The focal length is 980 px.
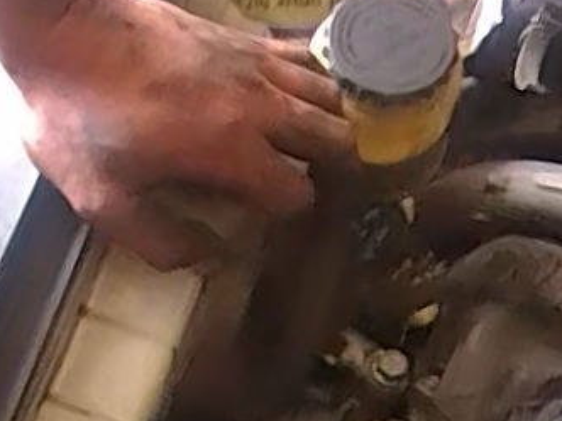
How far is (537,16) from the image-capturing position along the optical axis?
589 mm

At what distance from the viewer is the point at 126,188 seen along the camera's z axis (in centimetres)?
41.4

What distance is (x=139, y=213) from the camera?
1.383 ft

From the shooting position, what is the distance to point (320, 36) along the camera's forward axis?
499mm

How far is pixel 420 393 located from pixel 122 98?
25.2 cm

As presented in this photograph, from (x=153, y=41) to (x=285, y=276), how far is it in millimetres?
229

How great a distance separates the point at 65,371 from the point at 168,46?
0.152 metres

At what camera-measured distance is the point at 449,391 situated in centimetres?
52.9

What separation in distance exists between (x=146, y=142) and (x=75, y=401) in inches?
4.75

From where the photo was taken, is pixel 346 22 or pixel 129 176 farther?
pixel 346 22

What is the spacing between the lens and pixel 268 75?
447mm

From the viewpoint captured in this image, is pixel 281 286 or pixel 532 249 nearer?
pixel 532 249

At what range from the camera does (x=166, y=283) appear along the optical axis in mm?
453

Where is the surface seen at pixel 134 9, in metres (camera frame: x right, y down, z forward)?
(-0.067, -0.092, 0.440)

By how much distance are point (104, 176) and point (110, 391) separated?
9.8 centimetres

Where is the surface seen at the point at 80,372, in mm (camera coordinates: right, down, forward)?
(-90, 73, 437)

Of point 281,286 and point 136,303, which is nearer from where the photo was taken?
point 136,303

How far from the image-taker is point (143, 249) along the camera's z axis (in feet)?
1.403

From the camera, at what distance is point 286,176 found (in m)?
0.437

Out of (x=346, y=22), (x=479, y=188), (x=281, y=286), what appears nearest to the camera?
(x=346, y=22)

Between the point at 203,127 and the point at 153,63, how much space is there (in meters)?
0.036

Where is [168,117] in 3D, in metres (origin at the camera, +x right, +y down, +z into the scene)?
(-0.048, -0.039, 0.410)

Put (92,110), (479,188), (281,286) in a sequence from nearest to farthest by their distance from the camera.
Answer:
1. (92,110)
2. (281,286)
3. (479,188)
